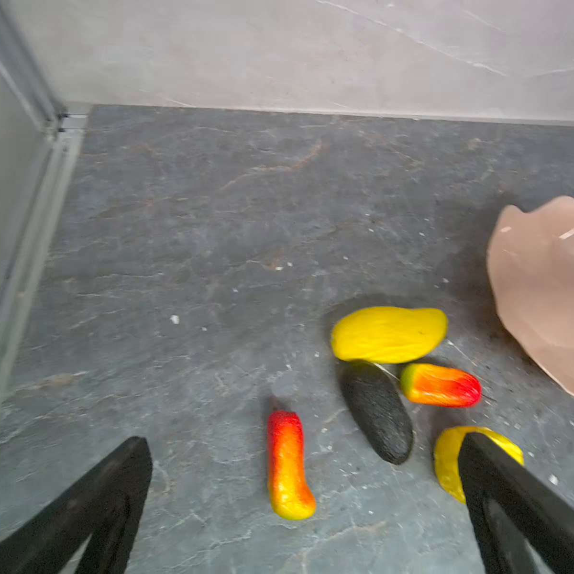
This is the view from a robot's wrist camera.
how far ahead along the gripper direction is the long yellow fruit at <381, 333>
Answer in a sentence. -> Projected onto the approach axis, the distance from the fingertips to the long yellow fruit at <381, 333> comes to 20.9 cm.
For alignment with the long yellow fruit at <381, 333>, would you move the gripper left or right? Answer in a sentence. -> The long yellow fruit at <381, 333> lies to the gripper's right.
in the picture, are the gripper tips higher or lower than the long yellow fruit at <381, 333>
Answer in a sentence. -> In the picture, the gripper tips appear lower than the long yellow fruit at <381, 333>.
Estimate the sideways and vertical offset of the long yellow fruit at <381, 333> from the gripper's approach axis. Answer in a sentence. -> The sideways and vertical offset from the gripper's axis to the long yellow fruit at <381, 333> is 8.1 cm right and 10.9 cm down.
